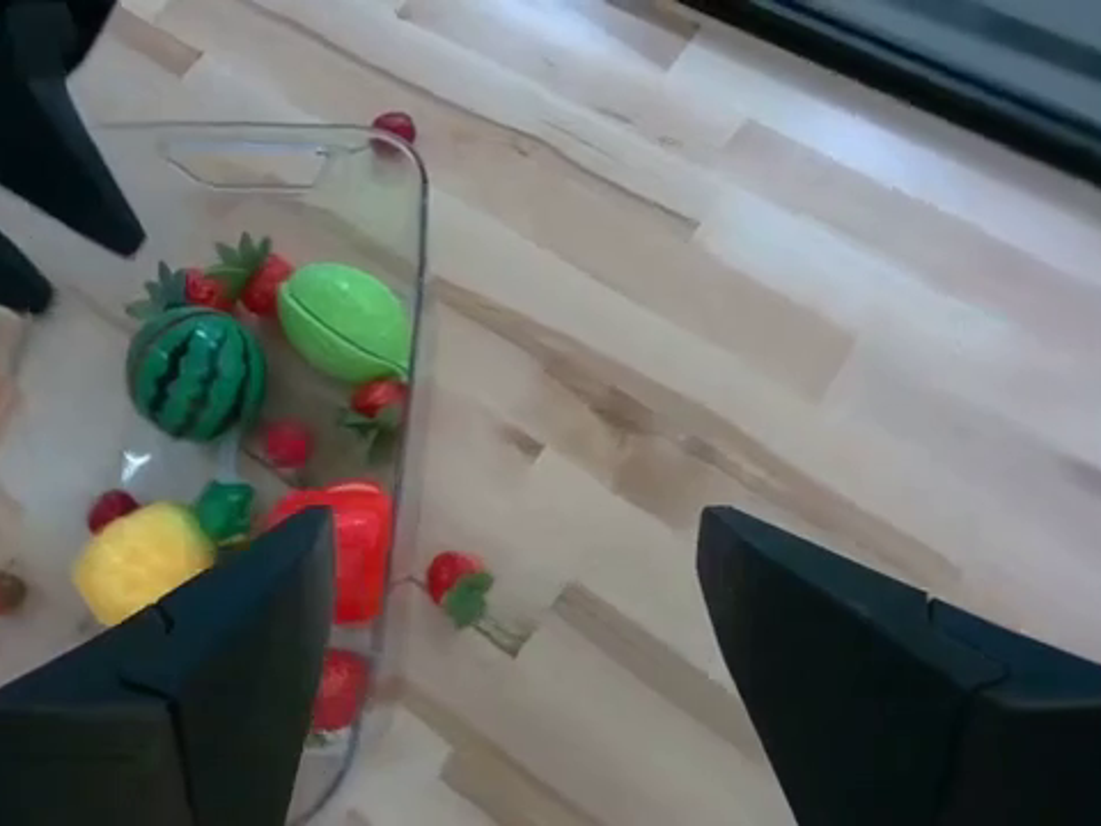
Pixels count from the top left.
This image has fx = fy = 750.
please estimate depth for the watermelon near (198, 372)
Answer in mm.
Maybe 325 mm.
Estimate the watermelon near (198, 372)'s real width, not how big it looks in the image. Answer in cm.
5.9 cm
